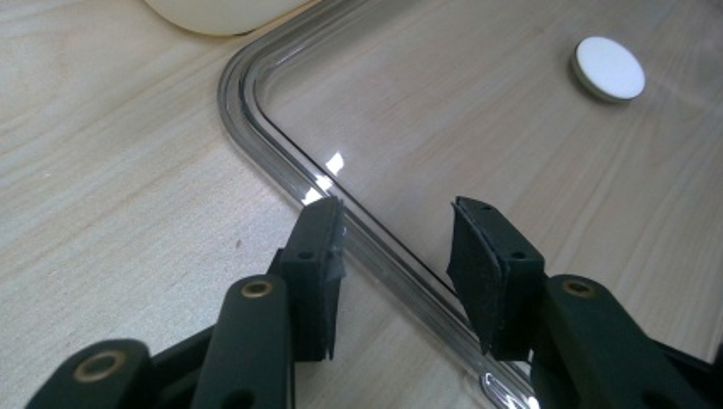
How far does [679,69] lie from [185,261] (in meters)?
0.255

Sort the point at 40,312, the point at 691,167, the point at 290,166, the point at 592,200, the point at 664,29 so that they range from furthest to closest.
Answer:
1. the point at 664,29
2. the point at 691,167
3. the point at 592,200
4. the point at 290,166
5. the point at 40,312

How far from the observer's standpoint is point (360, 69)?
0.472ft

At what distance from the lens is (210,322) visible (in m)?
0.097

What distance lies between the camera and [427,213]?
0.125 meters

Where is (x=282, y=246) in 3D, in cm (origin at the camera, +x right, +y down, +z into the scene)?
(-2.3, 1.2, 10.9)

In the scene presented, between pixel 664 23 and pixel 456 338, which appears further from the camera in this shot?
pixel 664 23

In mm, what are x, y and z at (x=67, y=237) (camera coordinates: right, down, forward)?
(-78, 9, 97)

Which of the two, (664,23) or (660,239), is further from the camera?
(664,23)

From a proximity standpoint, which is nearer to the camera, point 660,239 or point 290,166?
point 290,166

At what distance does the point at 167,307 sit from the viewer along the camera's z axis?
96mm

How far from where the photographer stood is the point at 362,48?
0.487 ft

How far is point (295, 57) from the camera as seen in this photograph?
13.9 centimetres

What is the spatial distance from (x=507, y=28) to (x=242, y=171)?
144 mm

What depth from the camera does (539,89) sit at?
16.4cm

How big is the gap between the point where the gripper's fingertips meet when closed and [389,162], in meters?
0.028

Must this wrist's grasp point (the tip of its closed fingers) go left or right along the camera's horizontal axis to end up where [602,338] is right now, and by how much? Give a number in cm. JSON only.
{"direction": "right", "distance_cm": 2.5}

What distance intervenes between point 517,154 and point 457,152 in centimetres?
2.6

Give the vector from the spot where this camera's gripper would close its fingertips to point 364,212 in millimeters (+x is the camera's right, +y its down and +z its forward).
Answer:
(-9, -5, 6)

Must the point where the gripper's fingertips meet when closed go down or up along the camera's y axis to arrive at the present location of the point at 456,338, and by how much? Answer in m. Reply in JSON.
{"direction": "down", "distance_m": 0.032}

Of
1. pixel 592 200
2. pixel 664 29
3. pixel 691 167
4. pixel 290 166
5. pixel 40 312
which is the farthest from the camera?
pixel 664 29

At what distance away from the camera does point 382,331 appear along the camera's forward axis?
10.6cm

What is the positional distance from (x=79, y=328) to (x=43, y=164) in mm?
48

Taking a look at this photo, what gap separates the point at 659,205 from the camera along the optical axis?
0.501ft

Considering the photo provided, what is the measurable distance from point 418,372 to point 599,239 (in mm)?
88

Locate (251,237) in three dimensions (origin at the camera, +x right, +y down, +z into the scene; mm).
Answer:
(-32, 10, 108)

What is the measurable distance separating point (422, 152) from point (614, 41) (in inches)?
5.62
